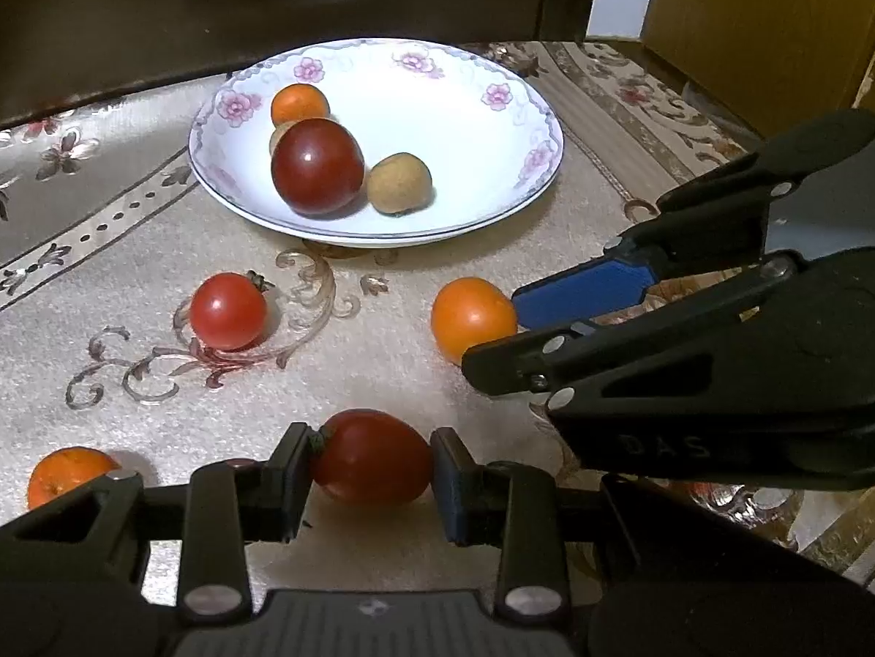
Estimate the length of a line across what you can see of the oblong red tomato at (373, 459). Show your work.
Actual size: about 2.5 cm
Edges: (368, 506), (379, 411)
Size in the image = sqrt((379 - 368)^2 + (506 - 411)^2) = 96 px
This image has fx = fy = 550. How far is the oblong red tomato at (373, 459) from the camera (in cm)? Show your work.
Depth = focal length * actual size / size in the image = 550 * 2.5 / 96 = 14.3 cm
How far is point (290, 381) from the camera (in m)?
0.195
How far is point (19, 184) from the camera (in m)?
0.269
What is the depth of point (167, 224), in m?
0.247
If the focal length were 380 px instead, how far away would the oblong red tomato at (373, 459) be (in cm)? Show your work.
Depth = focal length * actual size / size in the image = 380 * 2.5 / 96 = 9.9 cm
